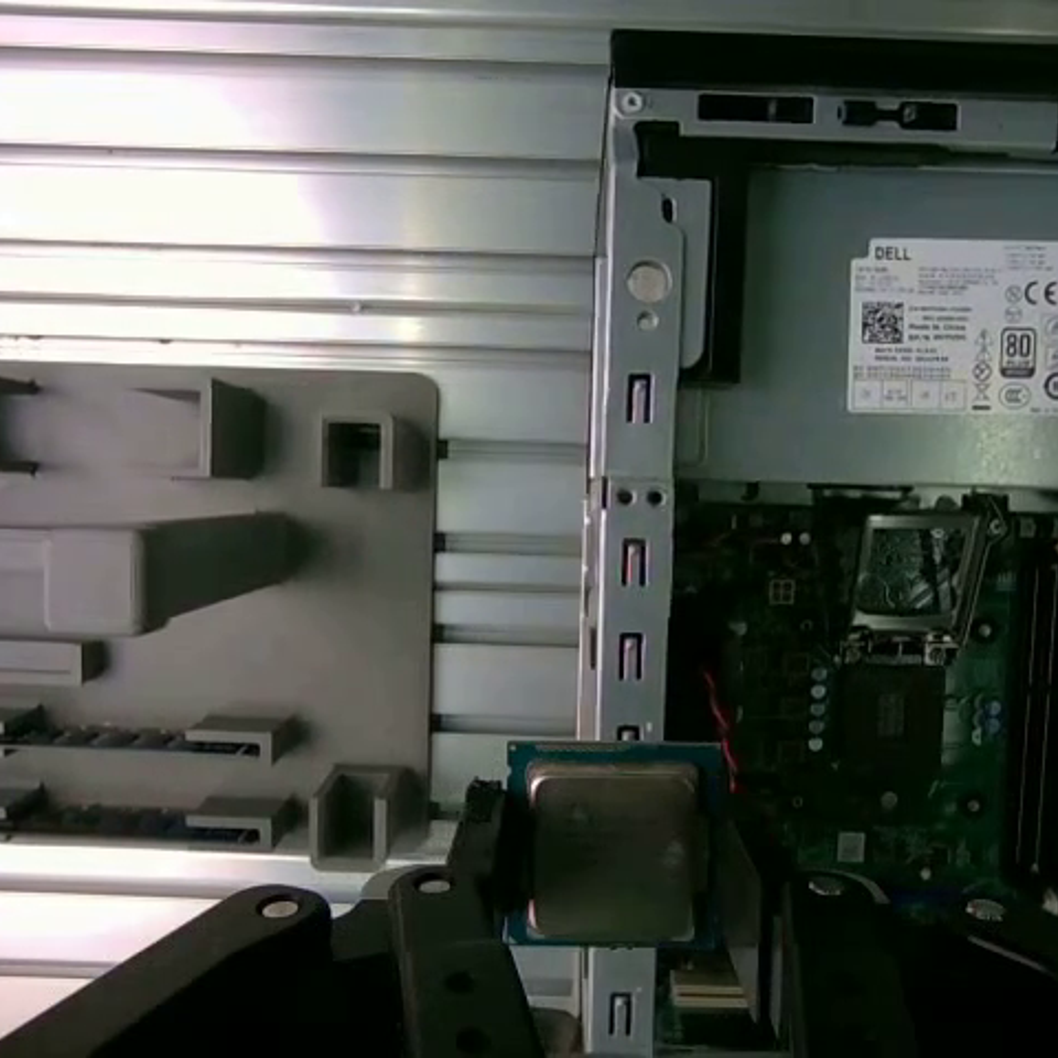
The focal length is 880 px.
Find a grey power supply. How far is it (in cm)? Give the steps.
Position in the image: (977, 331)
Edge pixels: (952, 481), (960, 168)
Size in pixels = √((960 − 952)² + (481 − 168)²) = 313 px
Actual size ≈ 7.6 cm
Depth = focal length × actual size ÷ size in pixels = 880 × 7.6 ÷ 313 = 21.4 cm
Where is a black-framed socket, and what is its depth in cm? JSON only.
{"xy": [911, 569], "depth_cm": 34.9}
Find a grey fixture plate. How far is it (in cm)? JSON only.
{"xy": [164, 620], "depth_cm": 25.0}
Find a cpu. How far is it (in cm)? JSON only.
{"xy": [613, 847], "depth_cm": 15.4}
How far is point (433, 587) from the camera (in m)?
0.38
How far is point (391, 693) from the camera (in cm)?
37.7
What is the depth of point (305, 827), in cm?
37.7
